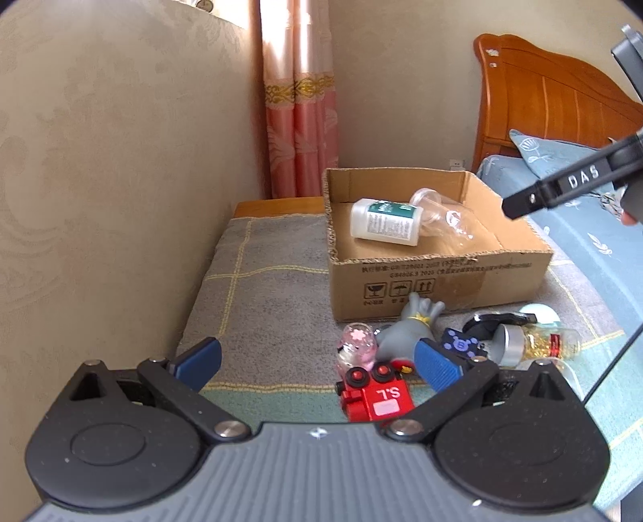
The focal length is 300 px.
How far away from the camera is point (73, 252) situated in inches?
5.88

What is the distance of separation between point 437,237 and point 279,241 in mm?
213

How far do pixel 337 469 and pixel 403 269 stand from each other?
0.218 metres

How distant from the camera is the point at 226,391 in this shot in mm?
233

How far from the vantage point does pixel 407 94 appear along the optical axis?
3.799 ft

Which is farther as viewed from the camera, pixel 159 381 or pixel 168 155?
pixel 168 155

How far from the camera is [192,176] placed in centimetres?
34.2

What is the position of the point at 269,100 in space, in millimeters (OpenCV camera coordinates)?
(-119, -408, 630)

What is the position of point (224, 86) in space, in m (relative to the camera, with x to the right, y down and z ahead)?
(-0.164, -0.319, 0.429)

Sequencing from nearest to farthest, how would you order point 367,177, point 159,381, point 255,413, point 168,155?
point 159,381 → point 255,413 → point 168,155 → point 367,177

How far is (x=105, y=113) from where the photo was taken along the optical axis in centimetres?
16.4

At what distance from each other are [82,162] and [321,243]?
297 millimetres

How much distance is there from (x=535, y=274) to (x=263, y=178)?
676 mm

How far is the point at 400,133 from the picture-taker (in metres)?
1.278

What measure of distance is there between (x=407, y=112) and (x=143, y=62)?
1.289m

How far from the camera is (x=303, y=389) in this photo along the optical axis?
236 mm

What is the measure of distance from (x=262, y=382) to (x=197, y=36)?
1.439 ft

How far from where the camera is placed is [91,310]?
166 mm

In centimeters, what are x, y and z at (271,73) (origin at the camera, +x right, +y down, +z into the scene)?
(-11.0, -45.9, 58.1)

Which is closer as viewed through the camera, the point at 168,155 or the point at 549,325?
the point at 549,325

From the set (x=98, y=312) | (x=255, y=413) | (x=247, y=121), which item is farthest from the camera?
(x=247, y=121)

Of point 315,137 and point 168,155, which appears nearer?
point 168,155

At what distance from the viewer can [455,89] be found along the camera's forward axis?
111.3cm
